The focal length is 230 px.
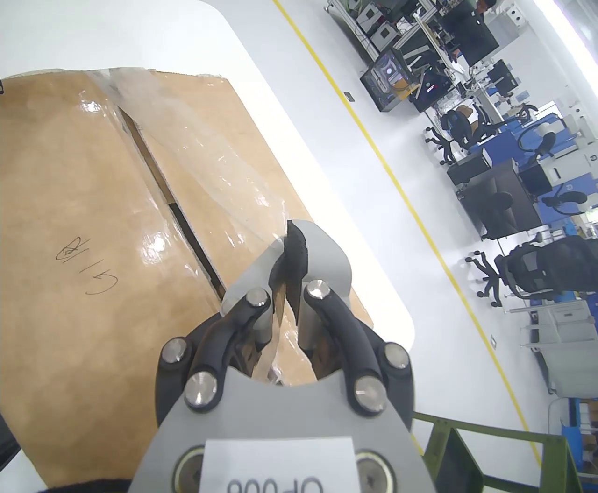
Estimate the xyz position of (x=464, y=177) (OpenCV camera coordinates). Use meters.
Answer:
(2.453, -0.852, 2.991)

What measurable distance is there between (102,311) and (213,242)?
0.242ft

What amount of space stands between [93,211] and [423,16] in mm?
3363

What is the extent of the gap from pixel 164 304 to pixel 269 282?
83 mm

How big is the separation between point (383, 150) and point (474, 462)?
2.22 metres

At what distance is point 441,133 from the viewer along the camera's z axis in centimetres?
316.2

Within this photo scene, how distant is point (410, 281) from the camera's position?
1.66 metres

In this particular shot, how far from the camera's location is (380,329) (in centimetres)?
46.8

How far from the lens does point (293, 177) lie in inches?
19.06

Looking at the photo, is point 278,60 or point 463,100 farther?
point 463,100

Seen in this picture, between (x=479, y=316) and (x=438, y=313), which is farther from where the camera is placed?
(x=479, y=316)

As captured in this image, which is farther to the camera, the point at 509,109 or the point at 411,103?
the point at 509,109

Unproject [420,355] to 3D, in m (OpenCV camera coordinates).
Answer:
(0.886, 0.791, 1.456)

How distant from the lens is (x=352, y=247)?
1.670 feet

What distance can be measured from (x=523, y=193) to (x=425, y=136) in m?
1.43

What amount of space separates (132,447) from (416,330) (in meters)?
1.78

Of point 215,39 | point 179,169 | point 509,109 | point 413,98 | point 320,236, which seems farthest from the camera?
point 509,109

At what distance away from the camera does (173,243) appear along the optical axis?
5.90 inches

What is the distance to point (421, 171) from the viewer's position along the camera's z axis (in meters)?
2.50

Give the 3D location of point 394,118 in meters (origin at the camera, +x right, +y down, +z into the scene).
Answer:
(1.237, -1.418, 2.574)

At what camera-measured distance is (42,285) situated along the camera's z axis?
4.35 inches

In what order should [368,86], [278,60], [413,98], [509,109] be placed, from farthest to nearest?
1. [509,109]
2. [413,98]
3. [368,86]
4. [278,60]

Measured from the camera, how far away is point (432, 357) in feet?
4.99
